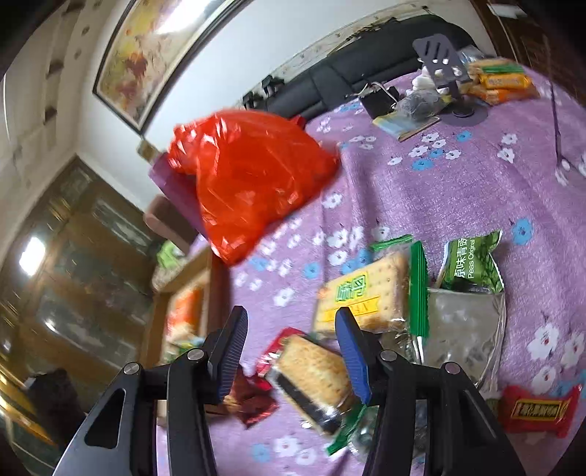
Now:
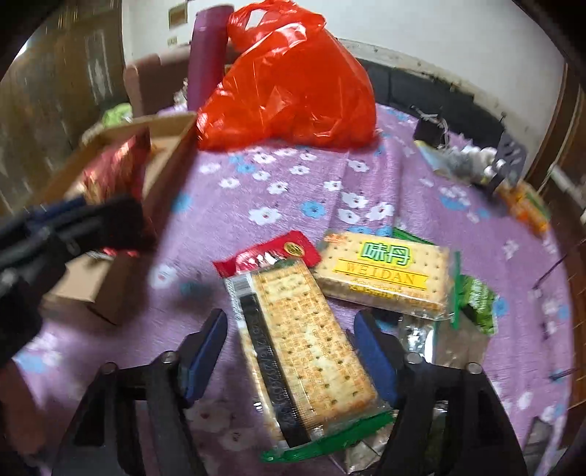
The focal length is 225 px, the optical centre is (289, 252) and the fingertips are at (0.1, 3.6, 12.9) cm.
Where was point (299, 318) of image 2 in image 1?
[304, 364]
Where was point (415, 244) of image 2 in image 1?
[371, 264]
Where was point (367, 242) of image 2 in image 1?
[338, 286]
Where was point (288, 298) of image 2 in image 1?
[295, 359]
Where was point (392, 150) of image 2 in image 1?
[349, 162]
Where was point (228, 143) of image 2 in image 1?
[242, 251]
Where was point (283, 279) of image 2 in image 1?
[289, 353]
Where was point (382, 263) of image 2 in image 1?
[348, 300]
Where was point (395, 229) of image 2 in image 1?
[373, 244]
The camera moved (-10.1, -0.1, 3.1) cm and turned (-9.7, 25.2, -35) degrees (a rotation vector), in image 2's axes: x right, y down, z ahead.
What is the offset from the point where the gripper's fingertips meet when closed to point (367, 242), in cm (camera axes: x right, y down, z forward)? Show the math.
Same point in image 1: (338, 286)
Lens distortion: small
With the camera's turn undone = (338, 286) rotated by (9.7, -25.2, 35) degrees = (226, 242)
Parallax in x = 226 - 367 = -141 px
Pixels from centre = 226 - 289 = -63 px
Depth = (focal length * move right - pixels from centre * move ahead) / parallax = (225 * (-10.1) - (-63) * 3.1) / (-141) = (-2272.5 - (-195.3)) / (-141) = -2077.2 / (-141) = 14.7 cm
Right of the camera ~ 5.4 cm
Down from the camera ~ -0.7 cm
From the fingertips = (right, down, depth) - fingertips = (5.4, -0.7, 14.7) - (0.1, 3.6, 12.9) = (5.3, -4.3, 1.8) cm
Between the fingers? no
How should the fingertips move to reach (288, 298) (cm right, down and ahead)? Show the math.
Same point in image 1: (295, 359)
Lens distortion: small
With the camera's turn undone = (295, 359) rotated by (9.7, -25.2, 35) degrees = (140, 281)
Parallax in x = 140 - 288 = -148 px
Pixels from centre = 140 - 289 = -149 px
Depth = (focal length * move right - pixels from centre * move ahead) / parallax = (225 * (-10.1) - (-149) * 3.1) / (-148) = (-2272.5 - (-461.9)) / (-148) = -1810.6 / (-148) = 12.2 cm
Right of the camera = (x - centre x) * depth / focal length = (288 - 289) * 12.2 / 225 = -0.1 cm
Down from the camera = (y - centre y) * depth / focal length = (298 - 252) * 12.2 / 225 = 2.5 cm
From the fingertips = (right, down, depth) - fingertips = (-0.1, 2.5, 12.2) - (0.1, 3.6, 12.9) = (-0.2, -1.1, -0.7) cm
Between the fingers? maybe
